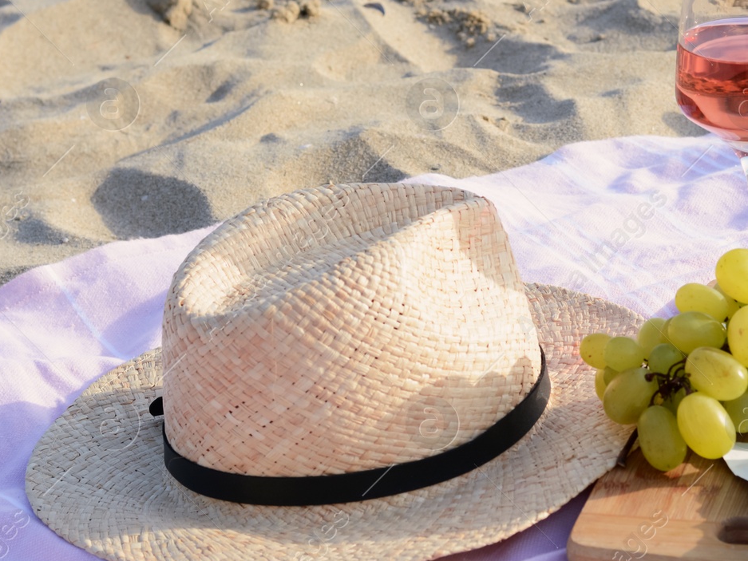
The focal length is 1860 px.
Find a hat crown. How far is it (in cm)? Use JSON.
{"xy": [346, 332], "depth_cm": 86.4}
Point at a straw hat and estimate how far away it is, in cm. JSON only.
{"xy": [337, 398], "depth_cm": 86.2}
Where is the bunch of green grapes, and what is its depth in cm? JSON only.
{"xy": [743, 355], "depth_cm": 87.1}
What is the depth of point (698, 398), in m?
0.86
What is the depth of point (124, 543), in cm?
87.2
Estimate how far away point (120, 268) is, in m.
1.21
